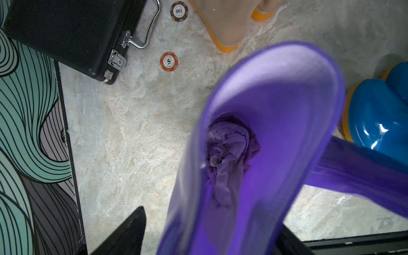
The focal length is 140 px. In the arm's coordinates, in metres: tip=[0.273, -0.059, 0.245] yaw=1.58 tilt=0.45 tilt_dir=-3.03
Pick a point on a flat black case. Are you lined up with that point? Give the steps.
Flat black case: pixel (72, 33)
Going straight down, the gripper lands at: (205, 150)
Error right in the picture ~ -0.253 m
Error up in the picture ~ 0.220 m
Picture right, in the arm's axes = (cos(yaw), sin(yaw)) = (cos(1.58), sin(1.58)) = (-0.009, 1.000)
Picture up, in the arm's axes = (-sin(yaw), cos(yaw)) = (-1.000, -0.009)
Move = error right * picture right + error up * picture up = -0.253 * (-0.009, 1.000) + 0.220 * (-1.000, -0.009) = (-0.218, -0.255) m
Target = tip + move = (0.273, -0.059) + (-0.218, -0.255) = (0.055, -0.314) m
Length of the move = sqrt((-0.218)**2 + (-0.255)**2) = 0.335 m
Lined up (within 0.02 m)? 0.335 >= 0.02, so no
